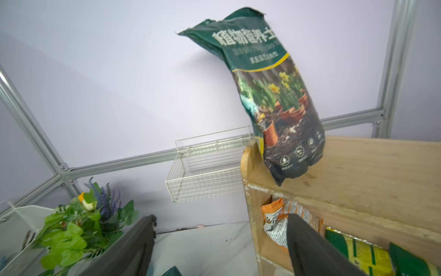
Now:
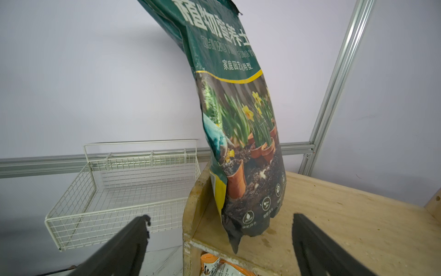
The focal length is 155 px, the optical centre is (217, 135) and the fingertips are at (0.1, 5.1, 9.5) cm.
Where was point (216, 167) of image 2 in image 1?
[255, 128]
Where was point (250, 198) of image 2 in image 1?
[283, 146]
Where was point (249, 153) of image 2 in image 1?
[278, 115]
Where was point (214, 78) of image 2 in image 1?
[244, 71]
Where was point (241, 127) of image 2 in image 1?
[268, 98]
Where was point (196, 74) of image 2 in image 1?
[233, 73]
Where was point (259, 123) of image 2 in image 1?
[285, 93]
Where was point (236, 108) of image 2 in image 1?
[263, 87]
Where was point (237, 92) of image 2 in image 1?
[264, 76]
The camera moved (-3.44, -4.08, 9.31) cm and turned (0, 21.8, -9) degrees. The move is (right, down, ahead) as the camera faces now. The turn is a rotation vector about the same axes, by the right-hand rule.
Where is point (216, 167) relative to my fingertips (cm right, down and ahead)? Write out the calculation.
In image 1: (255, 128)
Lens distortion: small, but non-square pixels can throw off triangulation
Depth by eye ~ 16.1 cm
Right of the camera ~ -0.1 cm
Down from the camera ~ 3.1 cm
Offset = (right, down, depth) - fingertips = (-0.1, 3.1, 16.1) - (0.1, 5.1, 9.5) = (-0.2, -2.0, 6.6) cm
If I closed now, would that point be between the fingertips? no
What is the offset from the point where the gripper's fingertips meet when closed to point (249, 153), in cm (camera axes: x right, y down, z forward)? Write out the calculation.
In image 1: (278, 115)
Lens distortion: small, but non-square pixels can throw off triangulation
Depth by eye ~ 17.7 cm
Right of the camera = (x - centre x) * depth / focal length = (249 - 217) * 17.7 / 155 = 3.7 cm
Down from the camera = (y - centre y) * depth / focal length = (153 - 135) * 17.7 / 155 = 2.1 cm
Offset = (right, down, depth) - fingertips = (3.7, 2.1, 17.7) - (0.1, 5.1, 9.5) = (3.6, -3.0, 8.2) cm
If I closed now, would that point be between the fingertips? no
